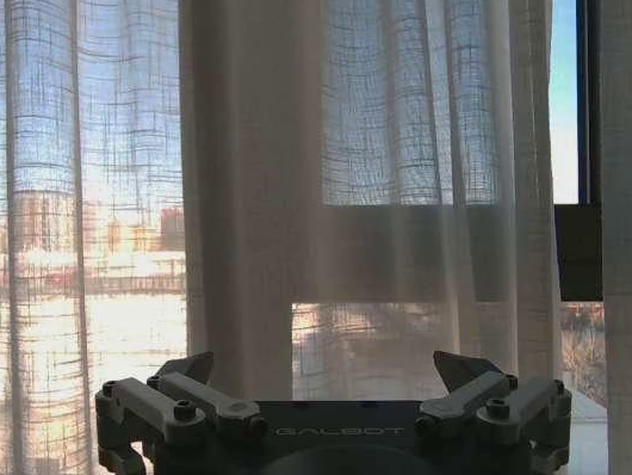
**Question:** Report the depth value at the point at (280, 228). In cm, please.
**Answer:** ~769.5 centimeters

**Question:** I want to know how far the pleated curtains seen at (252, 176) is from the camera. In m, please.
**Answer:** ~7.717 meters

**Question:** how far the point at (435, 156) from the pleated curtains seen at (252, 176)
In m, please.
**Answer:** ~3.071 meters

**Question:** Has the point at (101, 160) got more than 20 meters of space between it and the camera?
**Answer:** no

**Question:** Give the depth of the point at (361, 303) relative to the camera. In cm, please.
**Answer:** ~767.9 centimeters

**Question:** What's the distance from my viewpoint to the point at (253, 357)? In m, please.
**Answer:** ~7.415 meters

